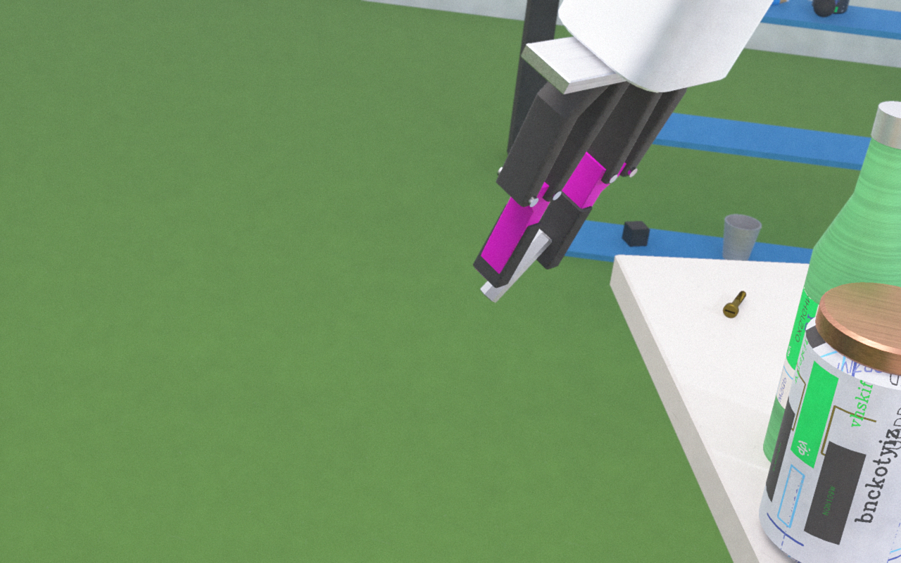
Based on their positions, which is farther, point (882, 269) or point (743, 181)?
point (743, 181)

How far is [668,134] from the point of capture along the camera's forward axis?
8.442ft

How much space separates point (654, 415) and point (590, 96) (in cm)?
172.3

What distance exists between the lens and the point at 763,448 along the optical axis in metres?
0.848

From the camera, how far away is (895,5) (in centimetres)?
399.6

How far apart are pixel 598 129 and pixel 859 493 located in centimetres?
29.6

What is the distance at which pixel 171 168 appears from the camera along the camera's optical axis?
284.4 centimetres

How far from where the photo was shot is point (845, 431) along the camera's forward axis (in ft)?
2.292

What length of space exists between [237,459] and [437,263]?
2.453ft

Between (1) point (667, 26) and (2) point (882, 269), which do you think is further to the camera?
(2) point (882, 269)

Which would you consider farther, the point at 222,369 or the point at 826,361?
the point at 222,369

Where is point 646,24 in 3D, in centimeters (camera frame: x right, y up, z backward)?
(7.0, 9.2, -48.1)

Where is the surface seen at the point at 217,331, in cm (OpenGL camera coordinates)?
(-39.2, -8.4, -227.0)

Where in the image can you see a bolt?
(733, 306)

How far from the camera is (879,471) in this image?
2.302 ft

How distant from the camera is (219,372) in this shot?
2155 mm

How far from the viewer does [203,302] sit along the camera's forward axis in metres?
2.350

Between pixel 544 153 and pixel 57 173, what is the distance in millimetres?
2405
